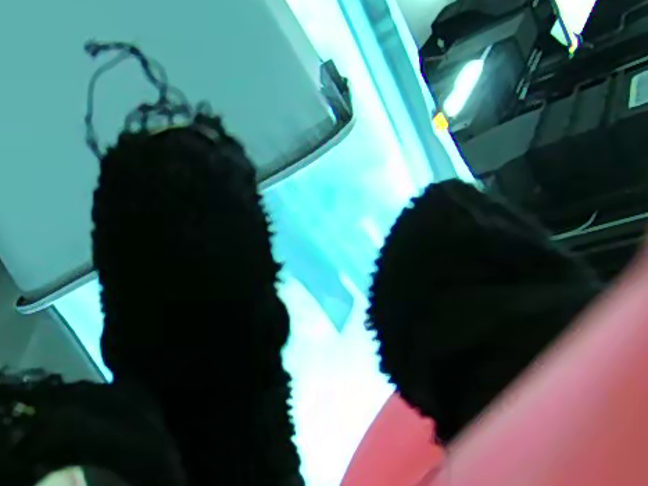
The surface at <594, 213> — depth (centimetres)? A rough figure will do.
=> 404 centimetres
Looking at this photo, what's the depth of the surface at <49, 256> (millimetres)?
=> 444 millimetres
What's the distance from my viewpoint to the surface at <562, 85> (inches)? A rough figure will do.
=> 170 inches
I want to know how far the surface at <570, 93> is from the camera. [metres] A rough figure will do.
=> 4.22 metres
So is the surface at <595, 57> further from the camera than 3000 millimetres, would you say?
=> yes
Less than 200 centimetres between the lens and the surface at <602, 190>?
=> no
